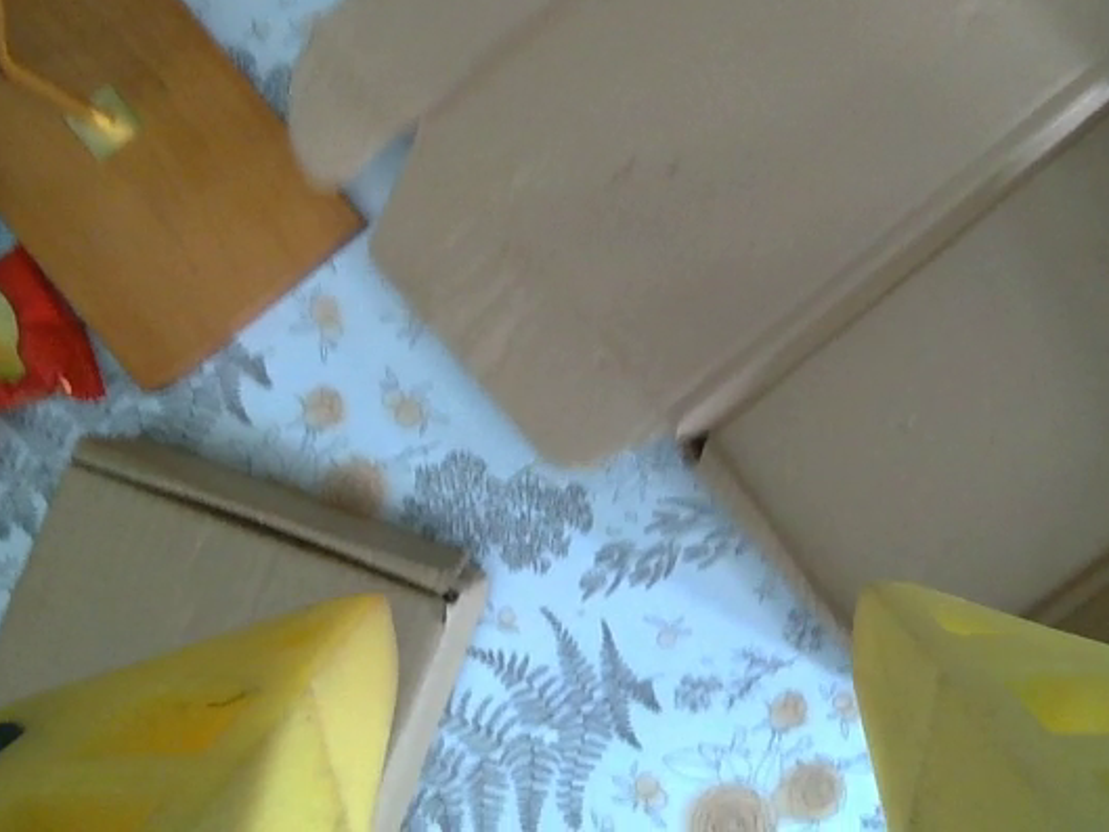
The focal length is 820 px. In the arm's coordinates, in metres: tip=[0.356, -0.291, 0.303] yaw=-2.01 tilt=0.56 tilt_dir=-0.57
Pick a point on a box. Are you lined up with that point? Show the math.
Box: at (860, 187)
Going straight down, the gripper lands at: (569, 466)
Gap right in the image ≈ 0.107 m
Gap up in the image ≈ 0.107 m
Image right, in the arm's axes = (cos(yaw), sin(yaw)) = (cos(-2.01), sin(-2.01)) = (-0.425, -0.905)
Image up, in the arm's axes = (-sin(yaw), cos(yaw)) = (0.905, -0.425)
Move = gap right · image right + gap up · image up = 0.107 · (-0.425, -0.905) + 0.107 · (0.905, -0.425) = (0.051, -0.142) m
Goal = tip + move = (0.356, -0.291) + (0.051, -0.142) = (0.407, -0.433) m
Length of the move = √(0.051² + (-0.142)²) = 0.151 m
Lined up (within 0.02 m)? 0.151 ≥ 0.02, so no
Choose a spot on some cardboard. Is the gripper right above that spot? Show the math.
Cardboard: at (166, 550)
Going straight down, the gripper lands at: (569, 466)
Gap right in the image ≈ -0.155 m
Gap up in the image ≈ -0.027 m
Image right, in the arm's axes = (cos(yaw), sin(yaw)) = (cos(-2.01), sin(-2.01)) = (-0.425, -0.905)
Image up, in the arm's axes = (-sin(yaw), cos(yaw)) = (0.905, -0.425)
Move = gap right · image right + gap up · image up = -0.155 · (-0.425, -0.905) + (-0.027) · (0.905, -0.425) = (0.041, 0.152) m
Goal = tip + move = (0.356, -0.291) + (0.041, 0.152) = (0.397, -0.139) m
Length of the move = √(0.041² + 0.152²) = 0.157 m
Lined up (within 0.02 m)? 0.157 ≥ 0.02, so no
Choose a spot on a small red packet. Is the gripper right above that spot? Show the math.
Small red packet: at (7, 338)
Going straight down, the gripper lands at: (569, 466)
Gap right in the image ≈ -0.233 m
Gap up in the image ≈ 0.058 m
Image right, in the arm's axes = (cos(yaw), sin(yaw)) = (cos(-2.01), sin(-2.01)) = (-0.425, -0.905)
Image up, in the arm's axes = (-sin(yaw), cos(yaw)) = (0.905, -0.425)
Move = gap right · image right + gap up · image up = -0.233 · (-0.425, -0.905) + 0.058 · (0.905, -0.425) = (0.152, 0.186) m
Goal = tip + move = (0.356, -0.291) + (0.152, 0.186) = (0.508, -0.105) m
Length of the move = √(0.152² + 0.186²) = 0.240 m
Lined up (within 0.02 m)? 0.240 ≥ 0.02, so no
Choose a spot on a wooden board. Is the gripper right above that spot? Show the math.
Wooden board: at (170, 239)
Going straight down, the gripper lands at: (569, 466)
Gap right in the image ≈ -0.172 m
Gap up in the image ≈ 0.101 m
Image right, in the arm's axes = (cos(yaw), sin(yaw)) = (cos(-2.01), sin(-2.01)) = (-0.425, -0.905)
Image up, in the arm's axes = (-sin(yaw), cos(yaw)) = (0.905, -0.425)
Move = gap right · image right + gap up · image up = -0.172 · (-0.425, -0.905) + 0.101 · (0.905, -0.425) = (0.165, 0.113) m
Goal = tip + move = (0.356, -0.291) + (0.165, 0.113) = (0.521, -0.178) m
Length of the move = √(0.165² + 0.113²) = 0.200 m
Lined up (within 0.02 m)? 0.200 ≥ 0.02, so no
